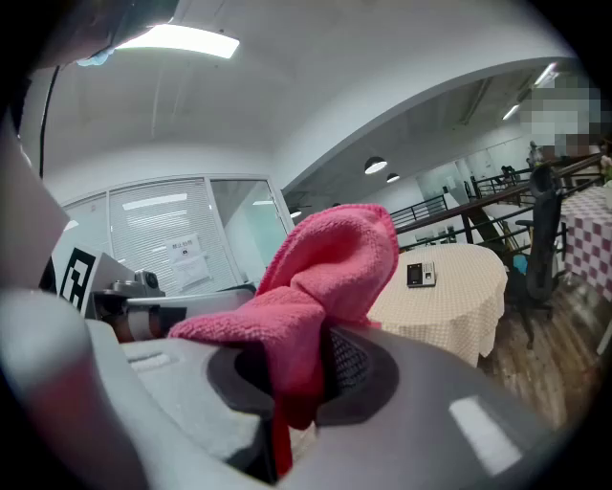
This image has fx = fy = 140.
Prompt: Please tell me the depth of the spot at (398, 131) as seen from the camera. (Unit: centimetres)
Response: about 397.7 centimetres

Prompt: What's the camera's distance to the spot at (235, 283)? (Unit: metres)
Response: about 1.571 metres

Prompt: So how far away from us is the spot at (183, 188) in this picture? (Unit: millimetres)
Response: about 1375 millimetres

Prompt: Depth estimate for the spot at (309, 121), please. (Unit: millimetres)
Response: about 1831 millimetres

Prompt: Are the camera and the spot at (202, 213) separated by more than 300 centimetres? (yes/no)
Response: no

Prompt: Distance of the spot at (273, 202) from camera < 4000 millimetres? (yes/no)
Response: yes

